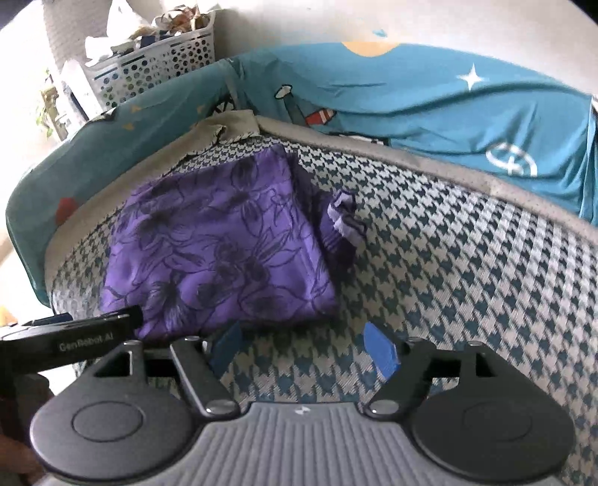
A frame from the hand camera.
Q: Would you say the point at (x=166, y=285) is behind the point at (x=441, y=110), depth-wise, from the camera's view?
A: no
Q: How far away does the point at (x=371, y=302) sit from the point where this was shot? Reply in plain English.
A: Approximately 0.222 m.
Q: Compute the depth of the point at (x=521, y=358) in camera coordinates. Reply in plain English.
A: The camera is 0.156 m from the point at (x=521, y=358).
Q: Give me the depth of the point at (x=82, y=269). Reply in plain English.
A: It's roughly 0.298 m from the lens.
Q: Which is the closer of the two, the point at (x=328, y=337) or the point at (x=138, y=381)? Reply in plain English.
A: The point at (x=138, y=381), it seems.
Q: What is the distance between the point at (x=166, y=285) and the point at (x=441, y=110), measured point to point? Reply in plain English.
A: Around 0.379 m.
